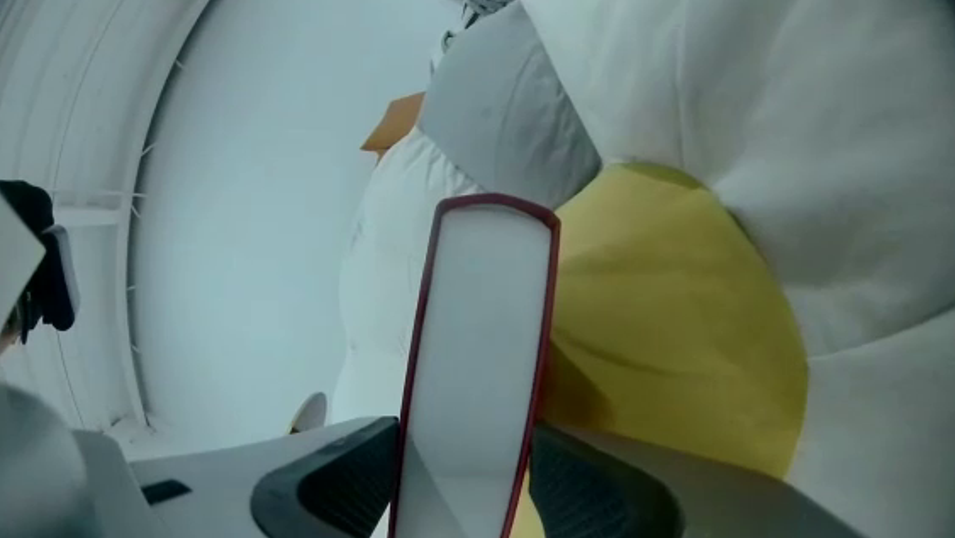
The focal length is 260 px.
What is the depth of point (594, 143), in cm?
24.0
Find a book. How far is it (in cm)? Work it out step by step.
Pixel: (477, 357)
Edges: (406, 376), (537, 398)
Apparent size = √((537 - 406)² + (398 - 376)²) = 133 px
True size ≈ 4.9 cm
Distance from the camera = focal length · true size / apparent size = 260 · 4.9 / 133 = 9.6 cm
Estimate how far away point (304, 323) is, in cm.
138.9
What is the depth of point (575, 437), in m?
0.072
